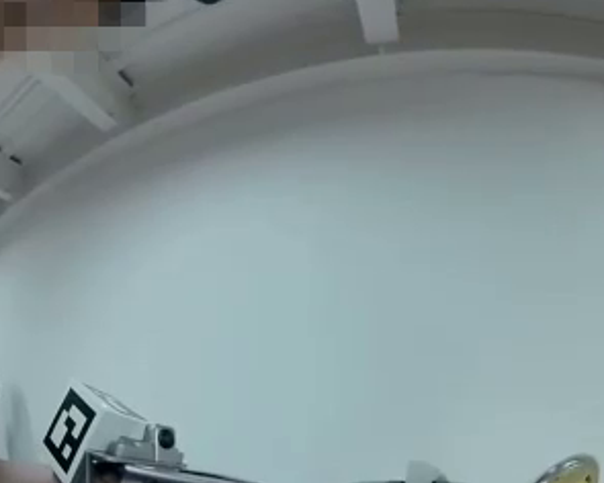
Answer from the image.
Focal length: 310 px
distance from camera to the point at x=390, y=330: 39 in
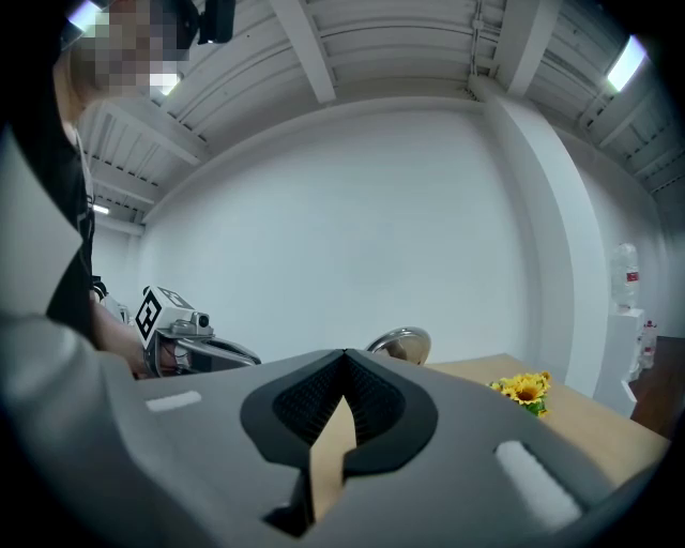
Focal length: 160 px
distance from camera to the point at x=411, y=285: 34 in
